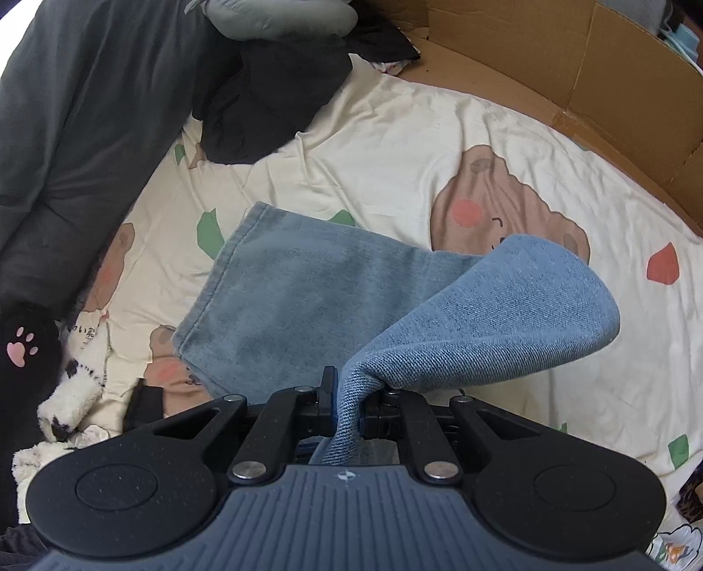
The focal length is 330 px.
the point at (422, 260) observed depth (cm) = 35.5
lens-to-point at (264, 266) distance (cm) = 37.4
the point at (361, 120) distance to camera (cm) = 44.8
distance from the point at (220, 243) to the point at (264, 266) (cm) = 11.0
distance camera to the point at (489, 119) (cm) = 40.4
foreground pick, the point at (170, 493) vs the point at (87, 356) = point at (170, 493)
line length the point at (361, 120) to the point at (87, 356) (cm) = 63.3
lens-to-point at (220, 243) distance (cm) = 43.4
